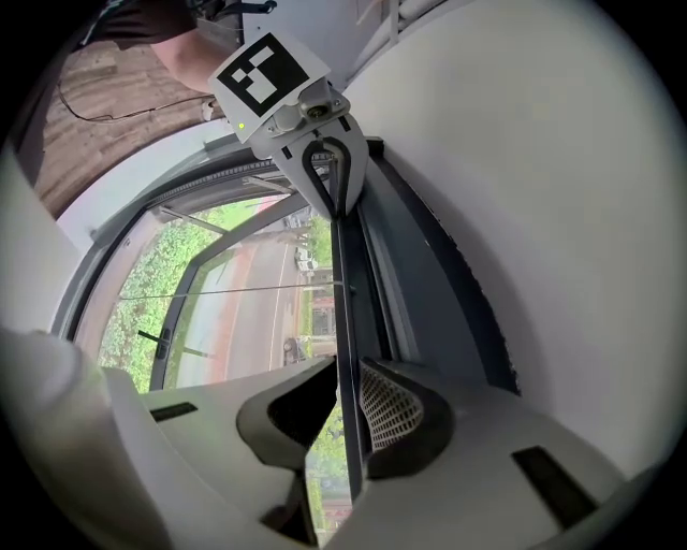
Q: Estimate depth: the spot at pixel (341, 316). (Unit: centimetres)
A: Approx. 12.9 cm.
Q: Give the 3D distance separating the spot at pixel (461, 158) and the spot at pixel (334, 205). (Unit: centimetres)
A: Approx. 14.4 cm.
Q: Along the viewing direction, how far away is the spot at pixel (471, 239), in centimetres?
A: Approx. 12.6 cm.
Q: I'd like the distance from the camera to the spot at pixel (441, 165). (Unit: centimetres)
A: Approx. 14.7 cm.
